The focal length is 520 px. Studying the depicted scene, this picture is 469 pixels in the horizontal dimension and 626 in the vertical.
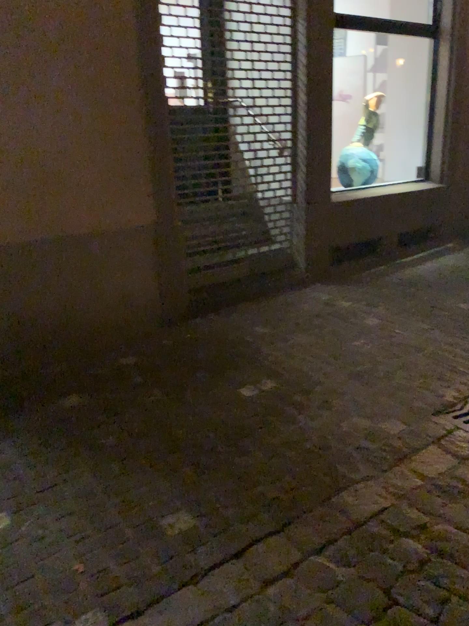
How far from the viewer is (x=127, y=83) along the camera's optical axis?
3.13 metres

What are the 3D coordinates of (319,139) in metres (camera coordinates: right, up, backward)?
(0.68, 1.30, -4.06)

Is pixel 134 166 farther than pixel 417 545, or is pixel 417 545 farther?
pixel 134 166

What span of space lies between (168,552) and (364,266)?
3.35 meters

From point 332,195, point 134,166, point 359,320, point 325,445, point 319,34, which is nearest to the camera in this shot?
point 325,445

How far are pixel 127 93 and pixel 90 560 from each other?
256cm

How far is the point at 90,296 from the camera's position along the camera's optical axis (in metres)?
3.31

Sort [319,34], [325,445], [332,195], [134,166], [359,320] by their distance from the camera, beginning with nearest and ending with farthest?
1. [325,445]
2. [134,166]
3. [359,320]
4. [319,34]
5. [332,195]

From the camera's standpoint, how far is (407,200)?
4.96m

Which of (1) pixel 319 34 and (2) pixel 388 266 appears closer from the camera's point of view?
(1) pixel 319 34

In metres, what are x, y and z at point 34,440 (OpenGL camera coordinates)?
(-0.95, -0.64, -2.47)

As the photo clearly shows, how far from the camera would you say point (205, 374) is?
117 inches

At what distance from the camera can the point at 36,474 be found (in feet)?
7.34

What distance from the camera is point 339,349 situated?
10.3ft

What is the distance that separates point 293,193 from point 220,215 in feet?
2.22

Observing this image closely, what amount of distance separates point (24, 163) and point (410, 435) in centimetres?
246

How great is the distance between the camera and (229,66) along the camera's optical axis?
3.71 meters

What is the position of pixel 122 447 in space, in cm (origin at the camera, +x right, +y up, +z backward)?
(-51, -65, -238)

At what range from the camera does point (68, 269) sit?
10.5 ft

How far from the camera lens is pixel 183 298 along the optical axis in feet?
12.2

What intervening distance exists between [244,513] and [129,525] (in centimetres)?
43

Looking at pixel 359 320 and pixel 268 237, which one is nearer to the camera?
pixel 359 320

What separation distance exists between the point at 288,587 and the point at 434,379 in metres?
1.54
